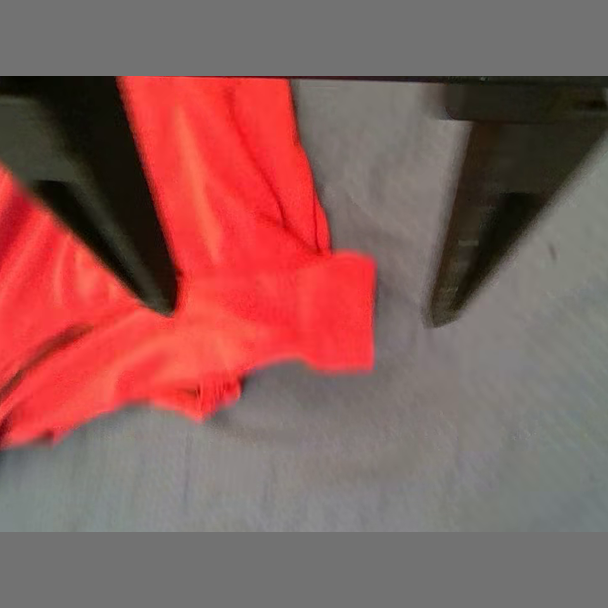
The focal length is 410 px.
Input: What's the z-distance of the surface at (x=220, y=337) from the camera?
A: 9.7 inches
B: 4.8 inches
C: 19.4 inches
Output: A
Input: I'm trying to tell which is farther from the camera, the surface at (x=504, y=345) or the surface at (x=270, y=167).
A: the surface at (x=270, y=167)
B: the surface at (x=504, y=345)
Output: A
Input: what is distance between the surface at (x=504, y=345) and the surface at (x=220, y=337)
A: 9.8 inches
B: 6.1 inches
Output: B
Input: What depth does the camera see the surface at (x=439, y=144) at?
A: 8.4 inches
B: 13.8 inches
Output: A
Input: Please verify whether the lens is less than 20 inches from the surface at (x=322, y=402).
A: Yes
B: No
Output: A
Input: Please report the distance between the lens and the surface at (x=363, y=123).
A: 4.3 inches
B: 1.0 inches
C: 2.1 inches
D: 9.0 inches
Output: D
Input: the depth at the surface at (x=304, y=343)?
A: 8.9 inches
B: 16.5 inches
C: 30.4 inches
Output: A
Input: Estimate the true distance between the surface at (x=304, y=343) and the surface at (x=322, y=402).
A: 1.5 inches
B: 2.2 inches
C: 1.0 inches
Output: A
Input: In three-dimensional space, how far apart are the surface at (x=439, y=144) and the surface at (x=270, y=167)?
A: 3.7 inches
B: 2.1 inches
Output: A
